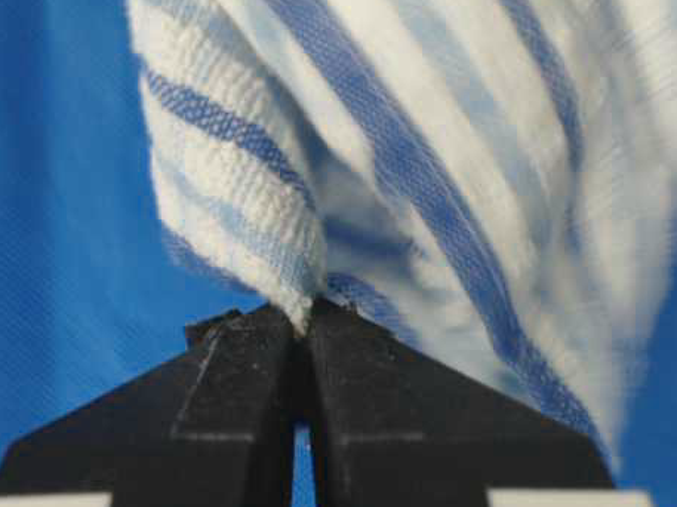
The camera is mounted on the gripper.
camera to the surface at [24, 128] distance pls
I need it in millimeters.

approximately 212 millimeters

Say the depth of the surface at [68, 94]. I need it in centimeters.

approximately 21.2 centimeters

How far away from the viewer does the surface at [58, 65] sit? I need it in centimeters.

approximately 21.2 centimeters

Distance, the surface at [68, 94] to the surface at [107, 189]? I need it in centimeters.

approximately 2.2 centimeters

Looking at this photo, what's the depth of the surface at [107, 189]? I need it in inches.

approximately 8.4 inches

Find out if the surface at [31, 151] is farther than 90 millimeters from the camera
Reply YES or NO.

YES

